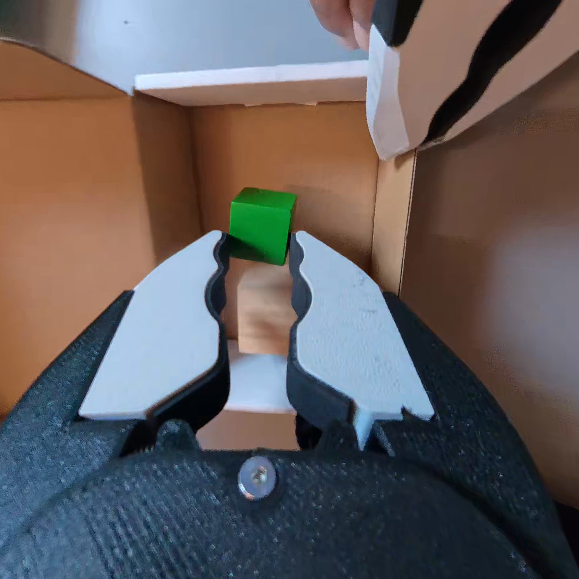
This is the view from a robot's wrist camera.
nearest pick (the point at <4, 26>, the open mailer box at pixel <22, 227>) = the open mailer box at pixel <22, 227>
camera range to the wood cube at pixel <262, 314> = 163 mm
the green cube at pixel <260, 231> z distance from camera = 129 mm
